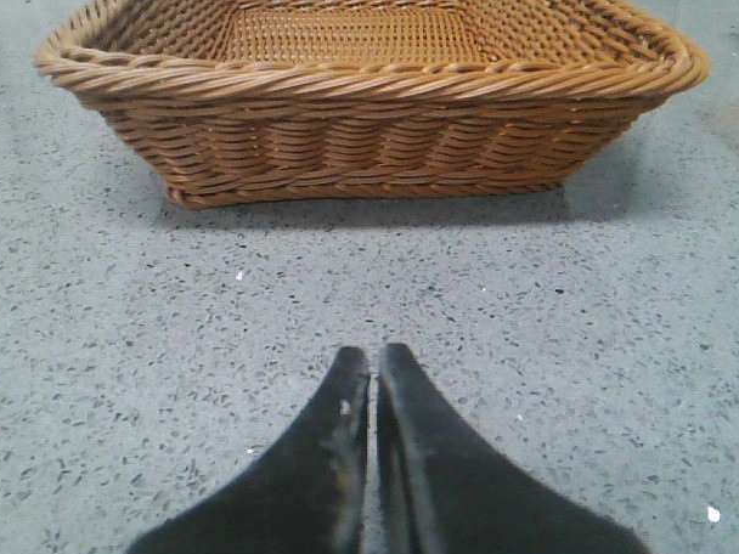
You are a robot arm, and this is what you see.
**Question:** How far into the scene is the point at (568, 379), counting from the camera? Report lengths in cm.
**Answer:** ~18.1 centimetres

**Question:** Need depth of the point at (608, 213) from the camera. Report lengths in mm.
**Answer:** ~257 millimetres

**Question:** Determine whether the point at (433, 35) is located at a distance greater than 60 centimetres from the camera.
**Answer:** Nope

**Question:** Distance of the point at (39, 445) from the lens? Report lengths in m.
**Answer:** ~0.160 metres

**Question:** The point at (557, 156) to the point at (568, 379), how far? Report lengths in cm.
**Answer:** ~10.2 centimetres

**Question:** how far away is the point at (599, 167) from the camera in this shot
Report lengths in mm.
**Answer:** ~290 millimetres

